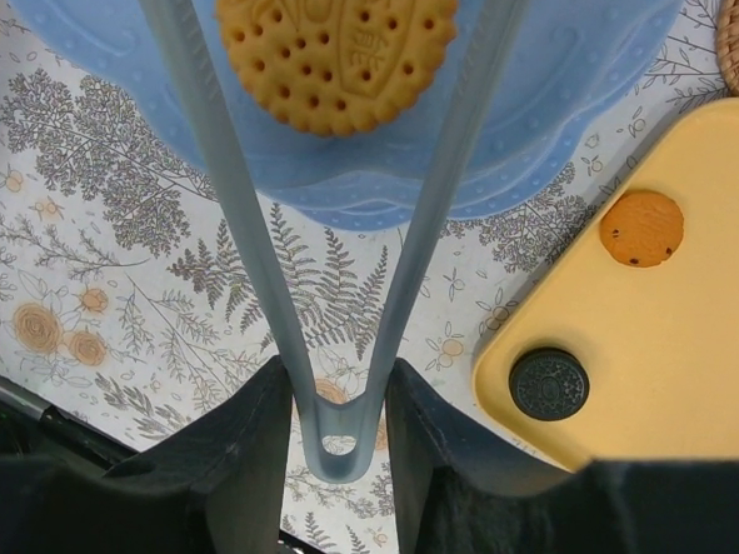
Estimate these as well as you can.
If this image were split down the middle into two tiles, which tile would hold the orange cookie @ x=639, y=234, left or right? Return JSON.
Answer: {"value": "right"}
After a quarter turn to the right, which edge would the yellow tray @ x=713, y=338 be closer to, the top or bottom? Return JSON.
Answer: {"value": "bottom"}
Does the yellow tray @ x=713, y=338 appear somewhere other than right of the photo's centre? Return JSON.
Answer: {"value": "no"}
Should someone push the orange cookie @ x=639, y=234 rightward, as the camera sees it, to bring it within the gripper's reach? Return JSON.
Answer: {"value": "no"}
